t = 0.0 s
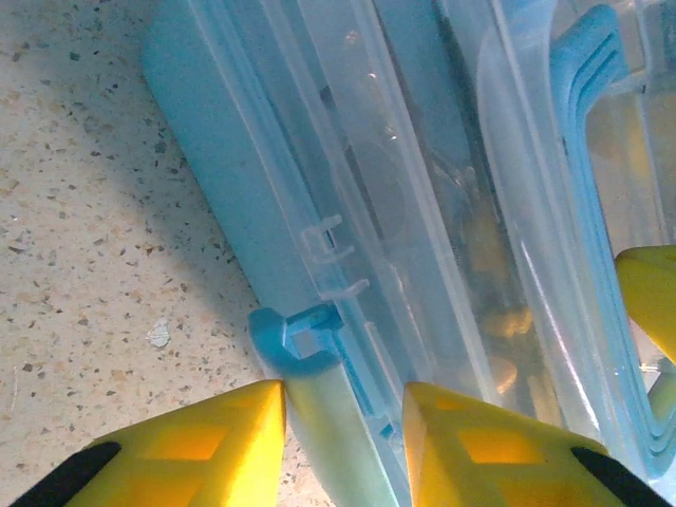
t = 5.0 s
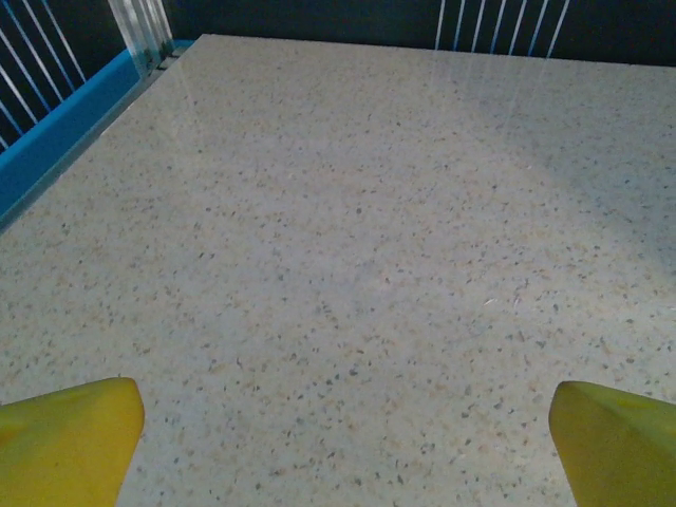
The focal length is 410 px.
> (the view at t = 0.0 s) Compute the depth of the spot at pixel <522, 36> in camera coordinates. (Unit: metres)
0.080
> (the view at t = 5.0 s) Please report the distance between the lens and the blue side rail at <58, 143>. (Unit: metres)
0.386
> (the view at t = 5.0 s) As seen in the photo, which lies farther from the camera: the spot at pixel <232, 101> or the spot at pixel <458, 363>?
spot at pixel <232, 101>
